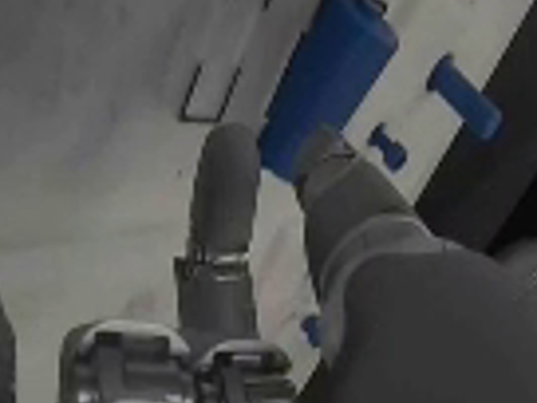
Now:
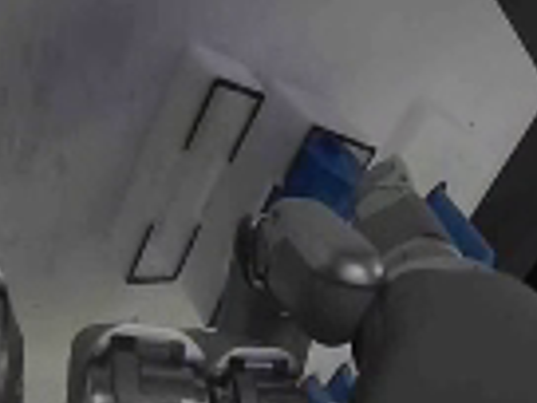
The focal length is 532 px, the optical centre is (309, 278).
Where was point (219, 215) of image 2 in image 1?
[255, 60]
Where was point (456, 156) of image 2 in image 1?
[460, 30]
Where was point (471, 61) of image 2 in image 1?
out of view
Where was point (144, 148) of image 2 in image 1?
[192, 1]
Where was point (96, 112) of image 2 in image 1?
out of view
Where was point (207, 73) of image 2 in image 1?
out of view
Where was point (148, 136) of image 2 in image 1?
out of view
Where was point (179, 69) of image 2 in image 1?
out of view
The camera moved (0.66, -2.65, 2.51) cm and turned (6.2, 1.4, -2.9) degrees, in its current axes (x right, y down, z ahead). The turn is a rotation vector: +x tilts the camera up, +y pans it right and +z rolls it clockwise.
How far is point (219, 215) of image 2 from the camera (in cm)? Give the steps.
Match in image 1: (255, 60)
Lens distortion: too large to triangulate
Depth ~ 15.6 cm
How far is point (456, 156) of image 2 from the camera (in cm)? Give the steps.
Match in image 1: (460, 30)
Lens distortion: too large to triangulate
Depth ~ 27.9 cm
